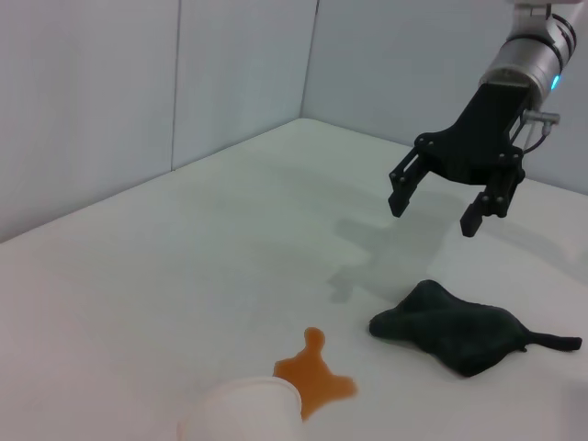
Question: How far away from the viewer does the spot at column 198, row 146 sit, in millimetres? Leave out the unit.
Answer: 764

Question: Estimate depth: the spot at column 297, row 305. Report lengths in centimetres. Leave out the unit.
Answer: 50.0

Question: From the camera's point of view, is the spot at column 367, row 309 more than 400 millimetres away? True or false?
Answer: True.

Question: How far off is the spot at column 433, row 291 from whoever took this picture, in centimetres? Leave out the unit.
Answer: 51.4

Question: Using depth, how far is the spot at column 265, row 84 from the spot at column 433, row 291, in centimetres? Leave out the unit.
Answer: 48.6

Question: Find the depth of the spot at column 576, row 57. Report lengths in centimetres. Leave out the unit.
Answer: 82.0

